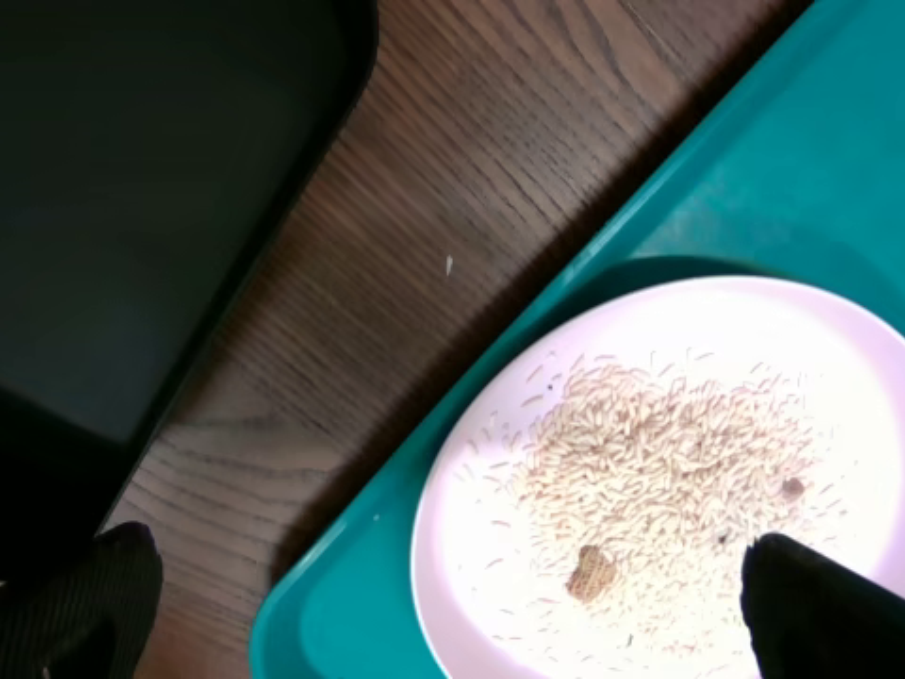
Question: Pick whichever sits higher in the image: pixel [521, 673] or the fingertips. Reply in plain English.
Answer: In the image, the fingertips appear higher than pixel [521, 673].

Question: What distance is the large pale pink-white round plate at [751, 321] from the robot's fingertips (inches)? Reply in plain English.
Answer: Straight-line range from the fingertips to the large pale pink-white round plate at [751, 321]: 5.4 in.

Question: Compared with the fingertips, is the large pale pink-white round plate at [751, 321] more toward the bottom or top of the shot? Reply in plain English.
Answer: The large pale pink-white round plate at [751, 321] is nearer the top of the shot than the fingertips.

